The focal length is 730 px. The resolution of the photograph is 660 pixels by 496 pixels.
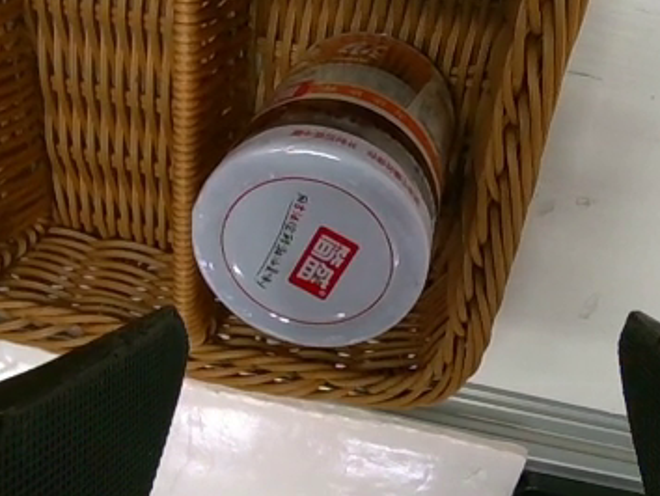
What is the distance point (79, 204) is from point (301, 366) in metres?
0.122

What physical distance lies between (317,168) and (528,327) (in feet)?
0.574

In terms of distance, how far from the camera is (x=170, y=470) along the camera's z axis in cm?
41.0

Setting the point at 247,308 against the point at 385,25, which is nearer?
the point at 247,308

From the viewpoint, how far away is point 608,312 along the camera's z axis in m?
0.301

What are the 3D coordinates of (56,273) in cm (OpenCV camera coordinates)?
(-10.7, 1.0, 30.7)

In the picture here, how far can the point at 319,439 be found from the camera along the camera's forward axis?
14.71 inches

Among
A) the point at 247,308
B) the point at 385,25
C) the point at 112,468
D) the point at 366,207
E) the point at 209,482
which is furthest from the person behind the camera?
the point at 209,482

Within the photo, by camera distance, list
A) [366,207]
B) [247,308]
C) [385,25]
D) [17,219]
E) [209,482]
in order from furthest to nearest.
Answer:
[209,482]
[17,219]
[385,25]
[247,308]
[366,207]

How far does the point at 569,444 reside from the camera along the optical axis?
349 millimetres

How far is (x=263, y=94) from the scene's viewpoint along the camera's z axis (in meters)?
0.270

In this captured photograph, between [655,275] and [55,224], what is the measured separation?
0.828 ft

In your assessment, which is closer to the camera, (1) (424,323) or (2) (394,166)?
(2) (394,166)

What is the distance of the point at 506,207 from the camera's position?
21.7 centimetres

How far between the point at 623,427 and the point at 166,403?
0.262 metres

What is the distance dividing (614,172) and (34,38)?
220 mm

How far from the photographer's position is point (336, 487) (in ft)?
1.287

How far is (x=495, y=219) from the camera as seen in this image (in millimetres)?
222

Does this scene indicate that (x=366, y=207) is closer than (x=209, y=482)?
Yes

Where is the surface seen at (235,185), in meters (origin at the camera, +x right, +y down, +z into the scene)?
(-0.022, -0.015, 0.181)

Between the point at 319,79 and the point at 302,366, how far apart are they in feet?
0.365

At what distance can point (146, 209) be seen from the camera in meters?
0.312

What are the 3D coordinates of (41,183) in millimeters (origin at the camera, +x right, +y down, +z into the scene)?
(-115, -26, 311)
